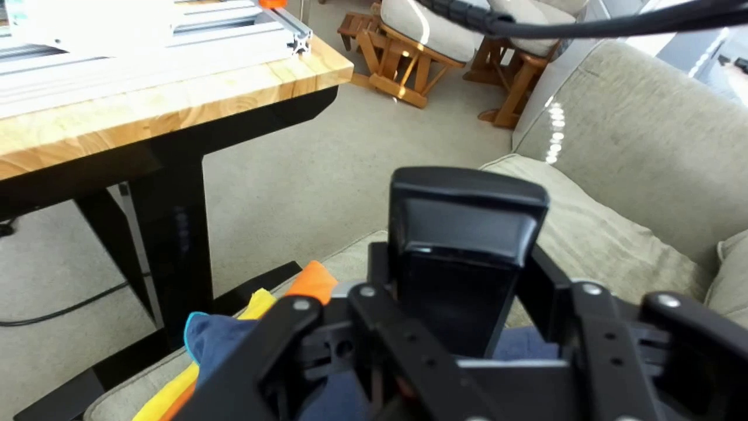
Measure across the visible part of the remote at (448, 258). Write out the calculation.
Actual size ≈ 4.5 cm
Endpoints: (389, 246), (521, 273)
Size in the image = √((521 - 389)² + (273 - 246)²) = 135 px
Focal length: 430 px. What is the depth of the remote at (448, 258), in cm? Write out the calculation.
Distance = focal length × actual size / size in the image = 430 × 4.5 / 135 = 14.3 cm
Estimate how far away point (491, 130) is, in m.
2.08
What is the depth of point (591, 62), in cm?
113.0
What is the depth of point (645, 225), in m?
1.10
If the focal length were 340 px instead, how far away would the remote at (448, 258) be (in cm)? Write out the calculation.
Distance = focal length × actual size / size in the image = 340 × 4.5 / 135 = 11.3 cm
